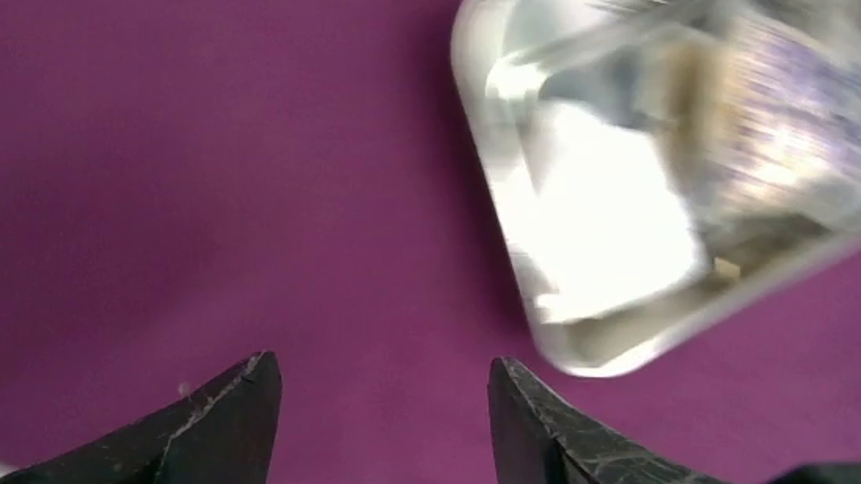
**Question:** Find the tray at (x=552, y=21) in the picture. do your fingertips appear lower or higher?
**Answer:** Lower

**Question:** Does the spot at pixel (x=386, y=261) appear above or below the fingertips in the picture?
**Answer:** Above

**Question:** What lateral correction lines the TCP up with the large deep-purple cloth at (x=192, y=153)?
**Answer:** Left by 70 mm

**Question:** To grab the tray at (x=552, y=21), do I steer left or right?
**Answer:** Right

